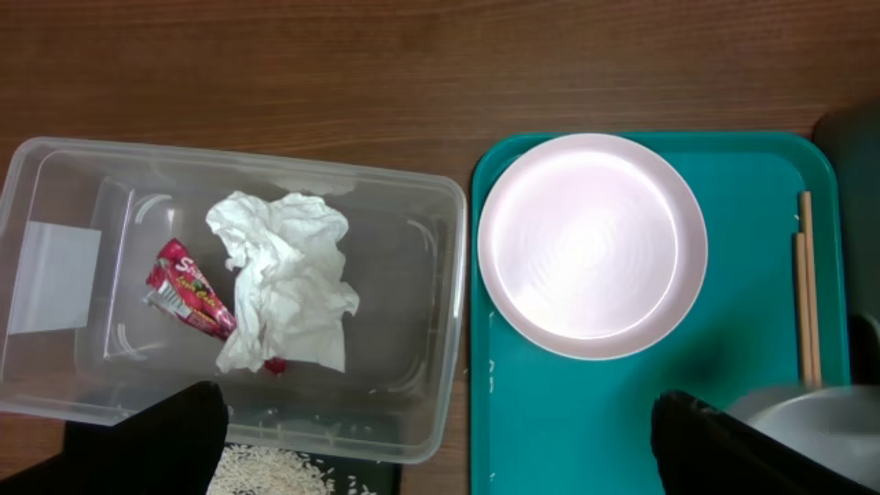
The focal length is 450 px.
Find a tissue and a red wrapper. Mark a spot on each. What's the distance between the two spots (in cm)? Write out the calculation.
Tissue: pixel (279, 234), depth ≈ 34.9 cm
Red wrapper: pixel (182, 294), depth ≈ 35.2 cm
Offset across the image ≈ 9.3 cm
Depth offset = 35.2 - 34.9 = 0.3 cm
Distance = √(offset across the image² + depth offset²) = √(9.3² + 0.3²) = 9.3 cm
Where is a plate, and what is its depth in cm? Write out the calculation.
Position in the image: (594, 245)
Edge pixels: (511, 165), (673, 327)
Apparent size = √((673 - 511)² + (327 - 165)²) = 229 px
Physical size ≈ 18.8 cm
Depth = focal length · physical size / apparent size = 450 · 18.8 / 229 = 36.9 cm
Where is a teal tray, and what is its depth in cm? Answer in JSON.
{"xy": [560, 407], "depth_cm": 37.3}
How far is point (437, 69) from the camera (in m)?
0.409
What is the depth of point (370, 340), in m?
0.383
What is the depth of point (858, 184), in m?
0.350
